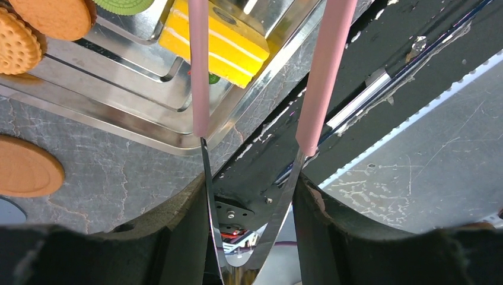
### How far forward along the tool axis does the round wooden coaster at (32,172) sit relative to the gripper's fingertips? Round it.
6 cm

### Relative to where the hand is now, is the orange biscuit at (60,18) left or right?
left

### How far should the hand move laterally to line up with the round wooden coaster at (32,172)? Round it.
left 22 cm

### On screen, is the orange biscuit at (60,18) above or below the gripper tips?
above

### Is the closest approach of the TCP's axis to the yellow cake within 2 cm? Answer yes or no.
no

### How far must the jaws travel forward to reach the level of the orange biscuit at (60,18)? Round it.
8 cm

